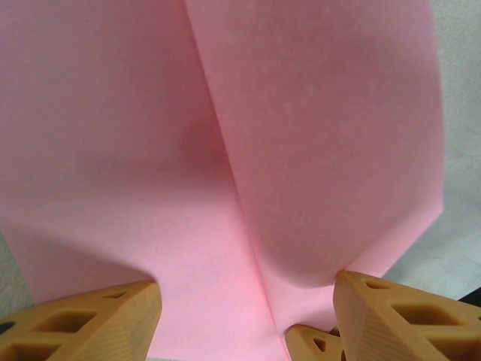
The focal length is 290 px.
**Question:** fingertips—the paper at (225, 150) distance? [centimeters]
**Answer:** 4.6

